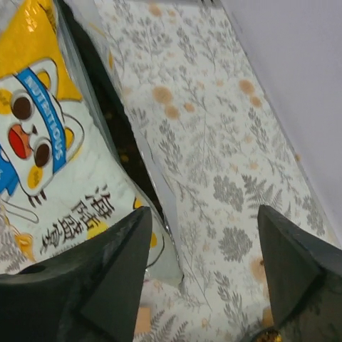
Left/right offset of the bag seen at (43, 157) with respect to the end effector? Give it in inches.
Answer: My estimate is 5.5 inches left.
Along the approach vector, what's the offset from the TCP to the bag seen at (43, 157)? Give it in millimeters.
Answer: Something like 99 millimeters.
